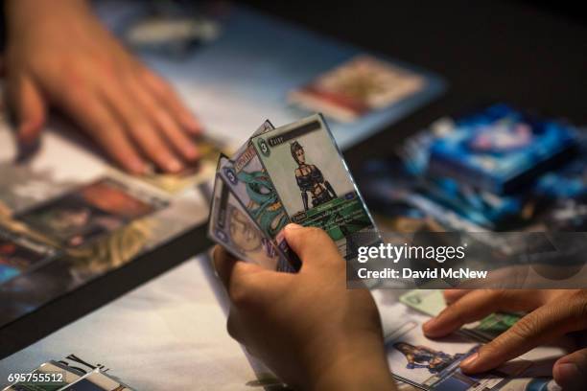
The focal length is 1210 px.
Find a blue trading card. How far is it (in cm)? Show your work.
Pixel: (500, 148)
Edges: (431, 157), (575, 140)
Size in pixels = √((575 − 431)² + (157 − 140)²) = 145 px
Actual size ≈ 9.9 cm
Distance = focal length × actual size / size in pixels = 1210 × 9.9 / 145 = 82.6 cm
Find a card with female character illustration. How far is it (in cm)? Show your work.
Pixel: (314, 179)
Edges: (277, 128), (352, 251)
Size in pixels = √((352 − 277)² + (251 − 128)²) = 144 px
Actual size ≈ 7.6 cm
Distance = focal length × actual size / size in pixels = 1210 × 7.6 / 144 = 63.9 cm
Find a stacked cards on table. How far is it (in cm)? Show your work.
Pixel: (485, 172)
Edges: (361, 178), (583, 169)
Size in pixels = √((583 − 361)² + (178 − 169)²) = 222 px
Actual size ≈ 15.0 cm
Distance = focal length × actual size / size in pixels = 1210 × 15.0 / 222 = 81.8 cm
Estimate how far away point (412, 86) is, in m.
0.945
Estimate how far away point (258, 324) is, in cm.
61.3
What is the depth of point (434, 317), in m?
0.681
